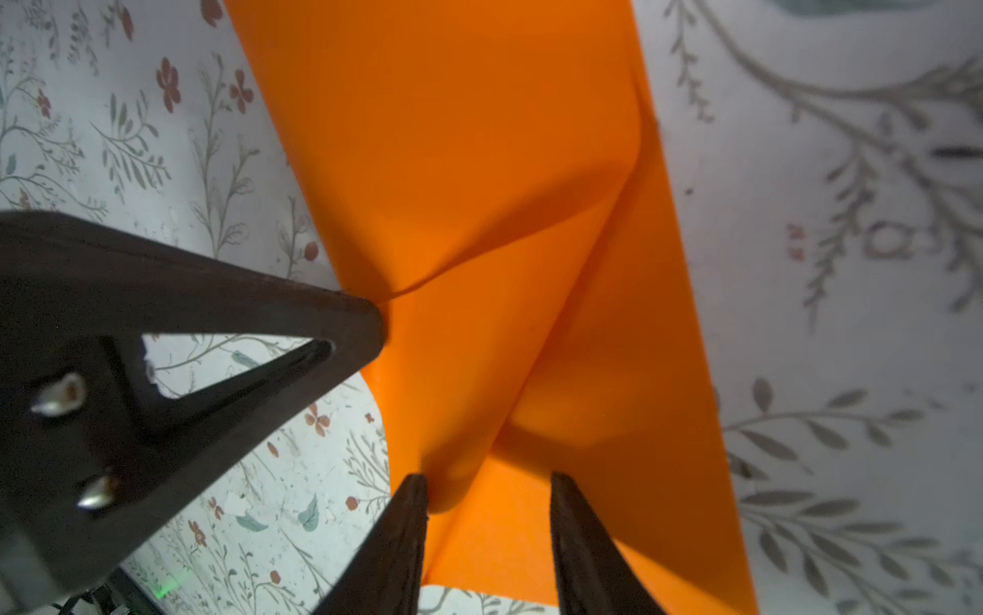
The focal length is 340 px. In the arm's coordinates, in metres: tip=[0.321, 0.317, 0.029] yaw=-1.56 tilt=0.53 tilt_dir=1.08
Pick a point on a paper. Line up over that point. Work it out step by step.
Paper: at (479, 134)
Where the gripper would land: (499, 475)
Error right in the picture ≈ -0.004 m
Error up in the picture ≈ 0.088 m
Picture right, in the arm's axes = (cos(yaw), sin(yaw)) = (cos(-1.56), sin(-1.56)) = (0.011, -1.000)
Picture up, in the arm's axes = (-sin(yaw), cos(yaw)) = (1.000, 0.011)
Move = error right × picture right + error up × picture up = -0.004 × (0.011, -1.000) + 0.088 × (1.000, 0.011) = (0.088, 0.005) m
Target = tip + move = (0.321, 0.317) + (0.088, 0.005) = (0.409, 0.322) m
Length of the move = √(0.088² + 0.005²) = 0.088 m
Lined up before moving (within 0.02 m)? 0.088 ≥ 0.02, so no
